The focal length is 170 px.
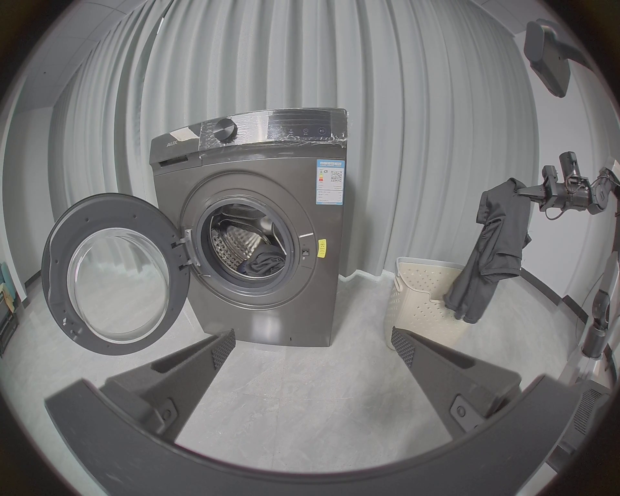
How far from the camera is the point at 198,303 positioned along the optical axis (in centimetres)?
59.2

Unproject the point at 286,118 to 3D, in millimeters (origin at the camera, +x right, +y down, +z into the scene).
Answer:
(-54, -305, 335)

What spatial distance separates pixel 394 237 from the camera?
1.10 m

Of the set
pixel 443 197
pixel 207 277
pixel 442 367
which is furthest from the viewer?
pixel 443 197

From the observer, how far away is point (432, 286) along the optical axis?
713 mm

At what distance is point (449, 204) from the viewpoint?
976 millimetres

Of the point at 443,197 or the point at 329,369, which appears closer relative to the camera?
the point at 329,369

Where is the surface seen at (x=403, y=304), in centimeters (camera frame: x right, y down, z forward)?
(34.3, 20.9, 54.4)

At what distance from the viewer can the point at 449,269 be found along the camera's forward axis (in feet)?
2.18

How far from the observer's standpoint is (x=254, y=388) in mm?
490

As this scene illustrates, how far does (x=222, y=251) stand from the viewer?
632mm

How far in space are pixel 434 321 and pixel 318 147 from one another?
716 mm

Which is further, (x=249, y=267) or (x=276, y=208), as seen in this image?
(x=249, y=267)

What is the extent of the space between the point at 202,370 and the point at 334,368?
692mm

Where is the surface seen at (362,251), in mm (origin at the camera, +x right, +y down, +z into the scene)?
(384, 33, 1181)

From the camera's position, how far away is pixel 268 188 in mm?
415

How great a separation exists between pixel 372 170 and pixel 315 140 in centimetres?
75.3

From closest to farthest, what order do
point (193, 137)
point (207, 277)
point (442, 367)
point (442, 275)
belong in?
point (442, 367) < point (193, 137) < point (207, 277) < point (442, 275)

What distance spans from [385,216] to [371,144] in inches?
17.92

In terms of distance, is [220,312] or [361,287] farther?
[361,287]

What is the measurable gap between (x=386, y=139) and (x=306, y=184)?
2.599 feet

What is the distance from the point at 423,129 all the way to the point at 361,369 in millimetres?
1296

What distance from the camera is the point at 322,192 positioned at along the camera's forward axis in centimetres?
40.7
